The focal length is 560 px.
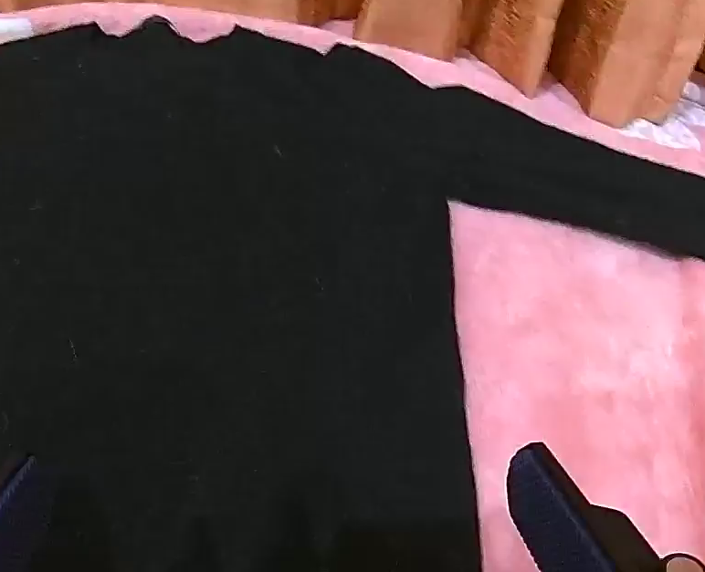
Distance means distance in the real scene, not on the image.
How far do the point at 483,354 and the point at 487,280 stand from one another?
4.2 centimetres

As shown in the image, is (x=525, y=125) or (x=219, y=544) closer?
(x=219, y=544)

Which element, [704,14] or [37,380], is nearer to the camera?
[37,380]

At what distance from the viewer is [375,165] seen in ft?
1.007

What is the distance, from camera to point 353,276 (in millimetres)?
263

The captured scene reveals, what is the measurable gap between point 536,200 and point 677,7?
0.787 feet

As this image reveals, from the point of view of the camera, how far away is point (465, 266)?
0.281 m

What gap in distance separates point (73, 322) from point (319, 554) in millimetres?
140

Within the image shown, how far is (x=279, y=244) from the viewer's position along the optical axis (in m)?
0.266

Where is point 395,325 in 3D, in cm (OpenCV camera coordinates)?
(2.0, 1.8, 25.4)

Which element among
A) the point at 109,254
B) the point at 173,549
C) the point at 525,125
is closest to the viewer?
the point at 173,549

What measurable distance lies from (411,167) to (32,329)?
8.46 inches

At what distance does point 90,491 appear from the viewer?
182 mm

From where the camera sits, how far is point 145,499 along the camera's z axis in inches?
7.27

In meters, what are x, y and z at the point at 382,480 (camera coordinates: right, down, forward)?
(0.012, 0.075, 0.207)

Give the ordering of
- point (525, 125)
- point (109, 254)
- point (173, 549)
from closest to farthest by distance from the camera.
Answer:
point (173, 549) < point (109, 254) < point (525, 125)

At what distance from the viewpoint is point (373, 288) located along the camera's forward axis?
10.31 inches

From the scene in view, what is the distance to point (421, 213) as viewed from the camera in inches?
11.60

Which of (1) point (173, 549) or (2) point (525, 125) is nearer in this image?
(1) point (173, 549)

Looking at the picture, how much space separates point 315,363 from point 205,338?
4.8cm

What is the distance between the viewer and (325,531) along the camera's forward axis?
7.50 inches

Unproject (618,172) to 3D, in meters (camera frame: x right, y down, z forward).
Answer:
(0.183, -0.077, 0.348)
